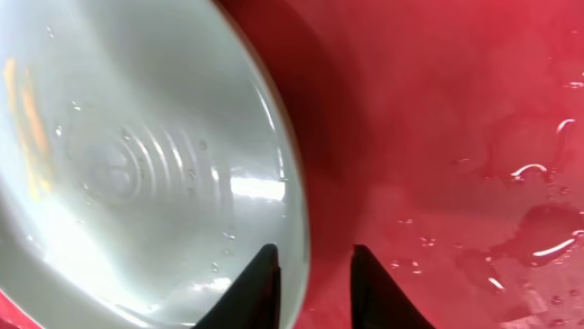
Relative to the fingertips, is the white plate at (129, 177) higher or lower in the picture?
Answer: Higher.
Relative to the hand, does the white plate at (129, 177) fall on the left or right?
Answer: Left.
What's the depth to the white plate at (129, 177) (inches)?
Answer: Approx. 5.5 in.
